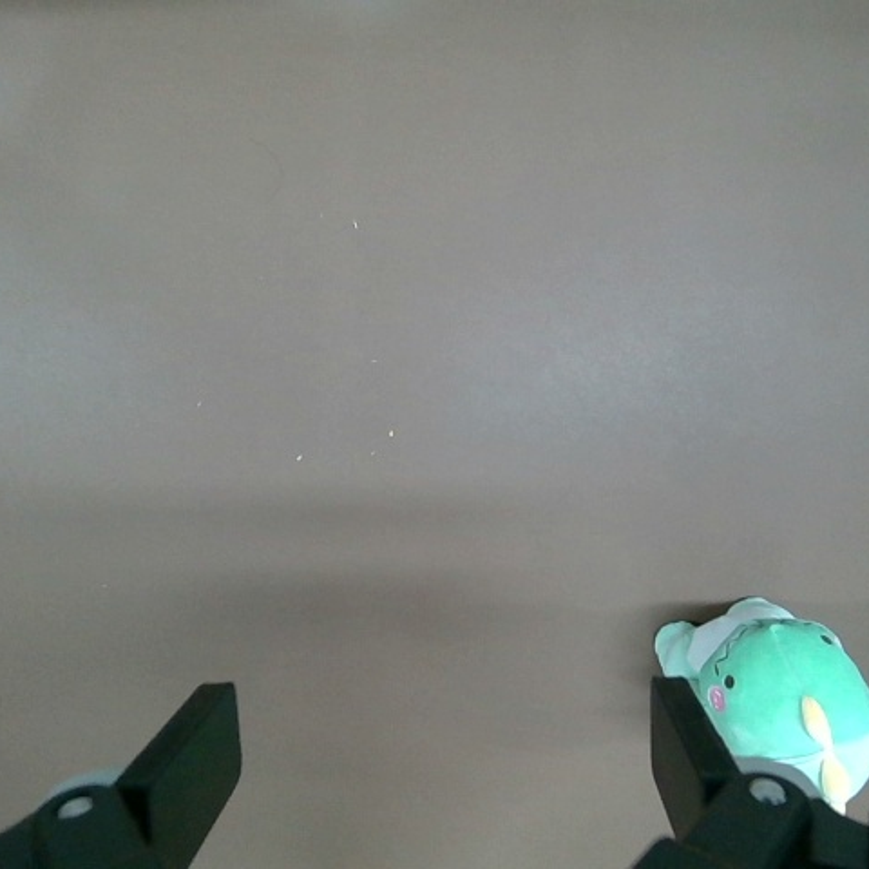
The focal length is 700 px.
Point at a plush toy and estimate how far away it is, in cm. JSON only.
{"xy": [779, 687], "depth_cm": 41.6}
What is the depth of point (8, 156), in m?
0.600
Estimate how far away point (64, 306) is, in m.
0.604
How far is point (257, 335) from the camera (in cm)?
60.0
